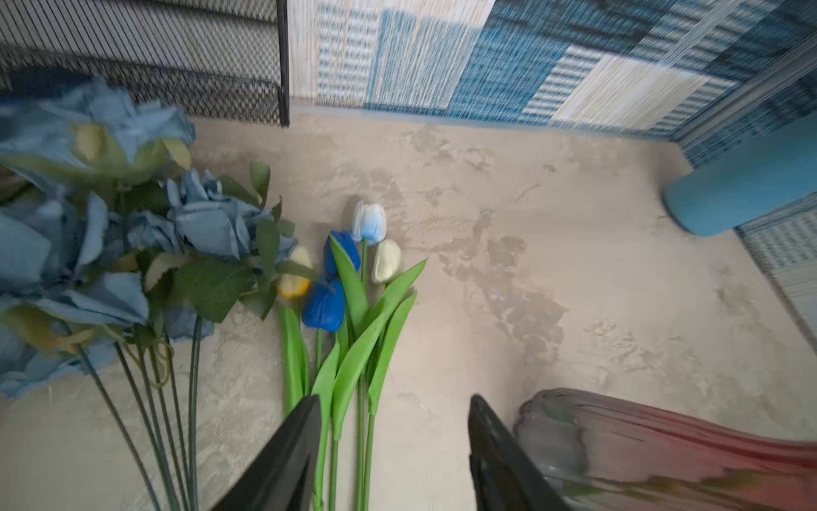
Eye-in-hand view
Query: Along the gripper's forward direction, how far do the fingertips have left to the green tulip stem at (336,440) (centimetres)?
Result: 8 centimetres ahead.
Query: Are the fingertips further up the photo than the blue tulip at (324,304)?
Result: No.
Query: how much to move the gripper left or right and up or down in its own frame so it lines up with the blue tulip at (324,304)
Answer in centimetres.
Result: You'd move 5 centimetres to the left and 6 centimetres down.
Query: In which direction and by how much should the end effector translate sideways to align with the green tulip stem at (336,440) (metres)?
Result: Something like 0.04 metres to the left.
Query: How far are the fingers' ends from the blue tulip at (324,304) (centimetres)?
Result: Close to 15 centimetres.
